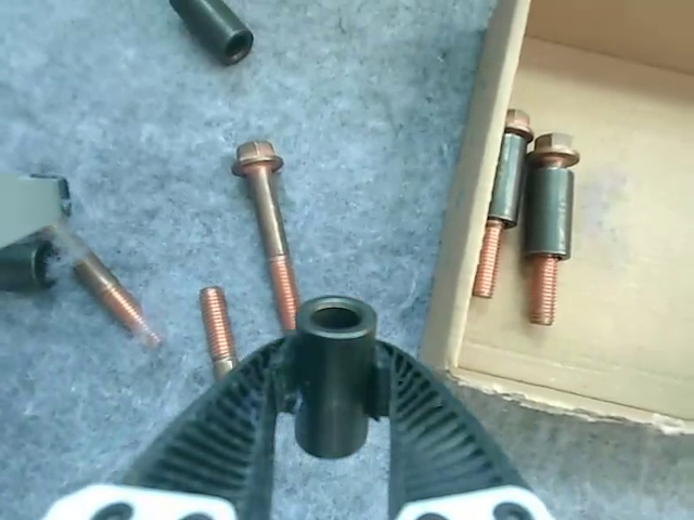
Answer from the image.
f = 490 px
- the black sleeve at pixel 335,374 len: 40 mm.
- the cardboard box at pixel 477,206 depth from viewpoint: 152 mm.
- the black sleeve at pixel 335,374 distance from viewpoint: 110 mm.
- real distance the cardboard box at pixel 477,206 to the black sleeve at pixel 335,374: 73 mm.
